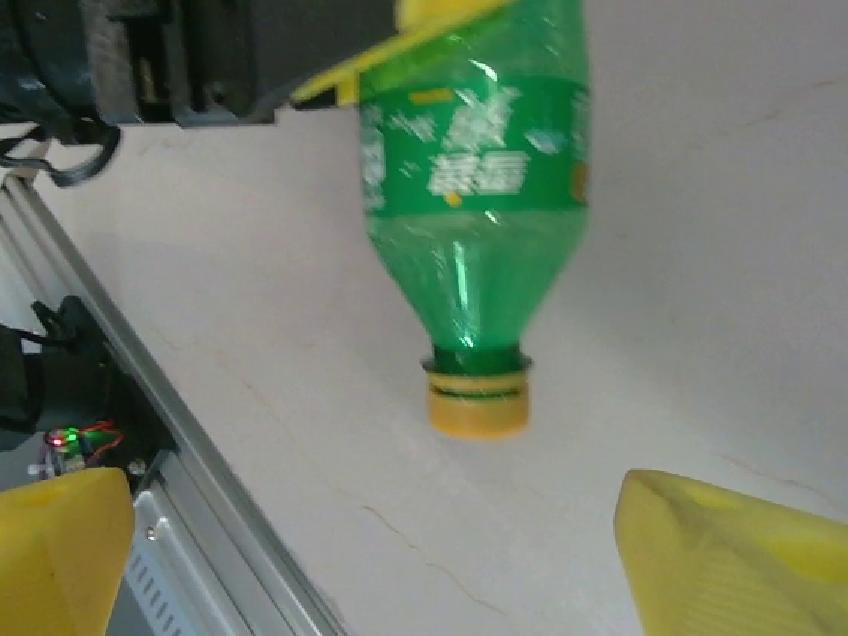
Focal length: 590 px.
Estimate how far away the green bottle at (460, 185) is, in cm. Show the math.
Real size ≈ 5.8 cm
Edges: (364, 186), (587, 184)
Apparent size = √((587 − 364)² + (186 − 184)²) = 223 px
Distance = focal length × real size / apparent size = 590 × 5.8 / 223 = 15.3 cm
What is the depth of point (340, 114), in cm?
39.2
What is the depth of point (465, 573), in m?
0.308
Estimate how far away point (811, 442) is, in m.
0.233
